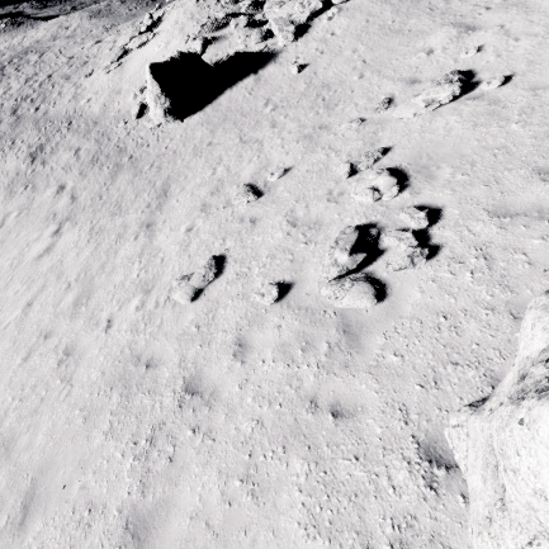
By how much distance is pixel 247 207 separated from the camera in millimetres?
10716

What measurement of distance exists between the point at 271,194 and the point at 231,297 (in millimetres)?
3448

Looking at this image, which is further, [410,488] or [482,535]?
[410,488]

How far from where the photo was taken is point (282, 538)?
15.3 feet

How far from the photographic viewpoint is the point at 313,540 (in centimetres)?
448

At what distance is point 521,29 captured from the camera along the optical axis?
35.8ft

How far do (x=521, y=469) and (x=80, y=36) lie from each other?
4580 cm

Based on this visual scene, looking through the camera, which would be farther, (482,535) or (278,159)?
(278,159)

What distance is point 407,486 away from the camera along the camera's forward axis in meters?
4.38

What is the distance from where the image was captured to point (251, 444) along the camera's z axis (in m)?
5.75

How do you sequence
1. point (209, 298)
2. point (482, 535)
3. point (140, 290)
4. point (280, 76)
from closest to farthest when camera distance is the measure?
1. point (482, 535)
2. point (209, 298)
3. point (140, 290)
4. point (280, 76)

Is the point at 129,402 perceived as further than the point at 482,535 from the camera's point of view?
Yes

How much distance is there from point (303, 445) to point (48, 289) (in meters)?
10.3

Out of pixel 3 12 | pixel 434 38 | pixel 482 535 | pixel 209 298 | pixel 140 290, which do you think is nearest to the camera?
pixel 482 535

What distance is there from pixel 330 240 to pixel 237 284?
2.15m

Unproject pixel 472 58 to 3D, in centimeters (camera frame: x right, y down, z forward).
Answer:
(550, -596, 1099)

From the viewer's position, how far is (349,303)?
21.6ft

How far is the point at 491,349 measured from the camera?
16.4 ft

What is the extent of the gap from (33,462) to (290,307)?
215 inches

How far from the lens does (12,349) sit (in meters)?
11.0

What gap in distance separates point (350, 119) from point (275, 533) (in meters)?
10.3

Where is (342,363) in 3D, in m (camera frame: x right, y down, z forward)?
(1.03, 1.33, 5.95)

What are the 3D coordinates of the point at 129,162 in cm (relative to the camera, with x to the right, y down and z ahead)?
(-584, -454, 1711)
